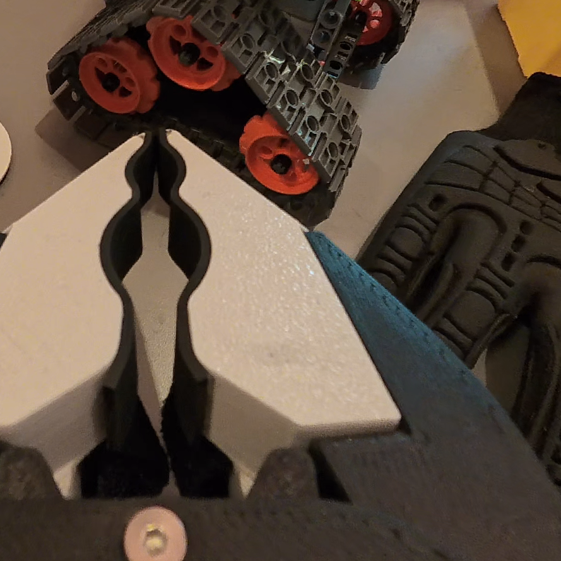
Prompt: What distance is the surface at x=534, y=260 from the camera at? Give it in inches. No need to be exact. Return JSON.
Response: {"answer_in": 8}

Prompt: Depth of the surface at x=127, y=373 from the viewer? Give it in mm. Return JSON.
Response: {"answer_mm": 73}

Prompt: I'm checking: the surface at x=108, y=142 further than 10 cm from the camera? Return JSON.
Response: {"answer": true}

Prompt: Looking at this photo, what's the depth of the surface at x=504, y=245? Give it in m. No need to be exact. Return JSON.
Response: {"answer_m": 0.20}

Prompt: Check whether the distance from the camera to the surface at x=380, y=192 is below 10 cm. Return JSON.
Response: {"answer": false}

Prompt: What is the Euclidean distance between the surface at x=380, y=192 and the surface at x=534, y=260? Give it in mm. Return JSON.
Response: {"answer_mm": 63}

